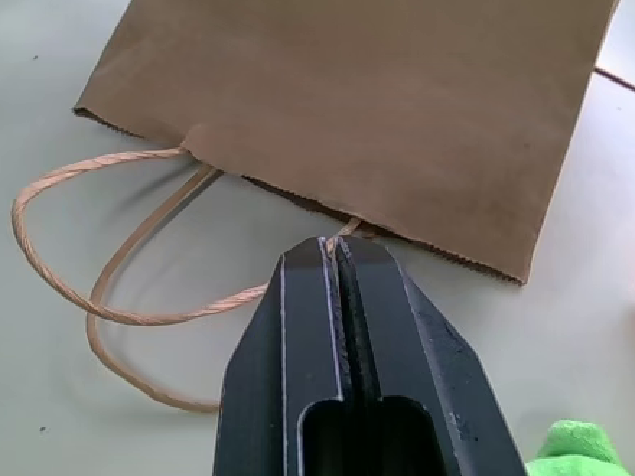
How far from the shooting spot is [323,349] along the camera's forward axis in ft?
0.223

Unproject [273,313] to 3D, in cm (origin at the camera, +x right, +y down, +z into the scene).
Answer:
(-0.6, 1.0, 7.5)

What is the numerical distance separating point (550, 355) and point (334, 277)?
141 millimetres

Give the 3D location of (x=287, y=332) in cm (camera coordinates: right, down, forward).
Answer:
(-0.4, 1.2, 7.1)

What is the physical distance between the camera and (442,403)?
0.204 ft

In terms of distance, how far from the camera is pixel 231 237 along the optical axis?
0.212 meters

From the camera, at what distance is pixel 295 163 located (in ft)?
0.686

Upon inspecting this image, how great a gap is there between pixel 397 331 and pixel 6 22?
0.989 feet

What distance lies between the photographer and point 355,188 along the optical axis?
204 millimetres

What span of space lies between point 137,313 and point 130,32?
120mm

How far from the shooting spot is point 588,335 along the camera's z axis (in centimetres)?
20.0

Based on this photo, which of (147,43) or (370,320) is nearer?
(370,320)

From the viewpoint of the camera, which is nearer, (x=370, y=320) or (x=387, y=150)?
(x=370, y=320)

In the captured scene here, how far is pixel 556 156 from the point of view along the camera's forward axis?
0.203 meters

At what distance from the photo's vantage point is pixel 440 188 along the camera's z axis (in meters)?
0.202

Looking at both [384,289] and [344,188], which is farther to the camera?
[344,188]

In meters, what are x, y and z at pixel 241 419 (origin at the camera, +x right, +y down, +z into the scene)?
(-0.008, 0.020, 0.063)

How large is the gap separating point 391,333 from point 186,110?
17.4 cm

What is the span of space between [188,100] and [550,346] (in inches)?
6.32

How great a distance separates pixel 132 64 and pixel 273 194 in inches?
3.11

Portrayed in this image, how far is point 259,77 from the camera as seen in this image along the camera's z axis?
0.225 meters
